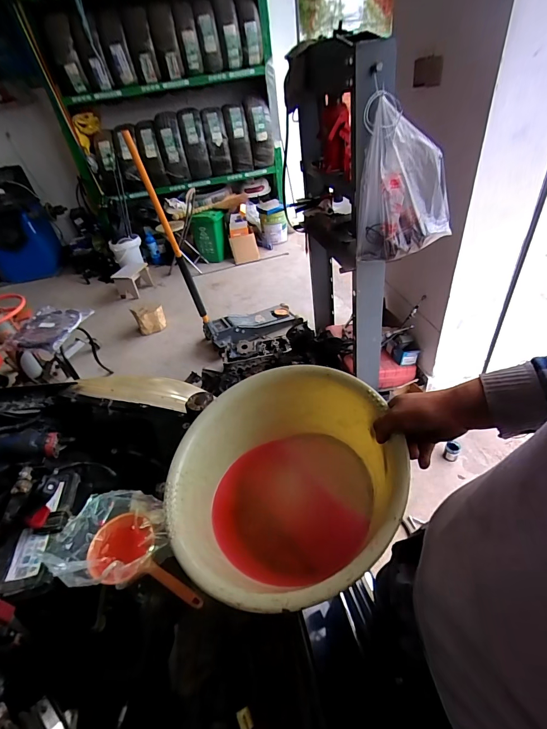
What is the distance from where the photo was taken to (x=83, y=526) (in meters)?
0.599

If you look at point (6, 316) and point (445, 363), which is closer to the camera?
point (445, 363)

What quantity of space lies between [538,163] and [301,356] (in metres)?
1.237

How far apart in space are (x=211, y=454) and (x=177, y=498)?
10.4 centimetres

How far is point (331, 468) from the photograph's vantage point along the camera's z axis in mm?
645

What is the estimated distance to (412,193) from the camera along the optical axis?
3.717 feet

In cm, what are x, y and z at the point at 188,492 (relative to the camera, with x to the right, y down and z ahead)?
(-13.8, 20.8, 57.6)

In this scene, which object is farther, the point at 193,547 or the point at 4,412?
the point at 4,412

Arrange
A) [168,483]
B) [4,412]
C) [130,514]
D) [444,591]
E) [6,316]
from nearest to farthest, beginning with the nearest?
[444,591], [168,483], [130,514], [4,412], [6,316]

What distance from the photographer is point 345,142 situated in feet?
4.355

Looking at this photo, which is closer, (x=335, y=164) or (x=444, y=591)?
(x=444, y=591)

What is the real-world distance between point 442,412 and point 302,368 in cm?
24.6

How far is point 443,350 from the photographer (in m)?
1.722

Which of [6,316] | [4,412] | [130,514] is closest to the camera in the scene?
[130,514]

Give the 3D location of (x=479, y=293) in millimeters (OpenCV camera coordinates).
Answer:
(934, -320, 1610)

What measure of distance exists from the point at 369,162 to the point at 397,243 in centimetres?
27.3

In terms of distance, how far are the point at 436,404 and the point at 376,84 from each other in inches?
41.88

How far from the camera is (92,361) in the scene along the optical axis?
2.270 m

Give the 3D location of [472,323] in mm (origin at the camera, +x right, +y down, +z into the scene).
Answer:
(932, -192, 1666)

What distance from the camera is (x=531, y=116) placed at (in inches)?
45.80

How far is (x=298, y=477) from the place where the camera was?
0.646 metres

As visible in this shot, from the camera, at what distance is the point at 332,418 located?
2.162ft

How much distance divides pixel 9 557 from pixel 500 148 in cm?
173.7
